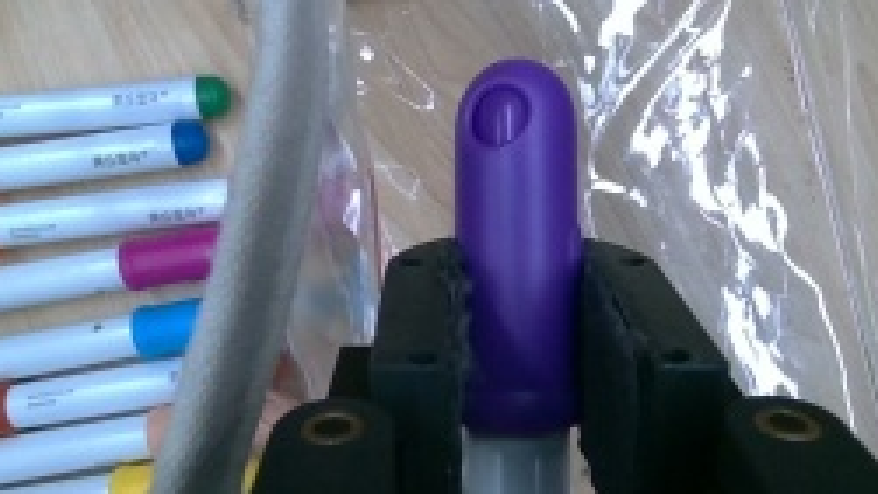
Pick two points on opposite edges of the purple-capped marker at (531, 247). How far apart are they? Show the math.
Physical size ≈ 1.6 cm
Opposite edges: (463, 247), (578, 247)
Size in the image = 578 - 463 = 115 px
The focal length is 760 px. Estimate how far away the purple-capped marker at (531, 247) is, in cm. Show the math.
Distance = focal length × physical size / size in the image = 760 × 1.6 / 115 = 10.6 cm
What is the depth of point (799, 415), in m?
0.073
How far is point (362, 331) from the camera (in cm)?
25.9
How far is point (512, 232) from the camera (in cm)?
10.5
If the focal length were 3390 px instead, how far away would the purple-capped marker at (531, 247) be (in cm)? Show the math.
Distance = focal length × physical size / size in the image = 3390 × 1.6 / 115 = 47.2 cm
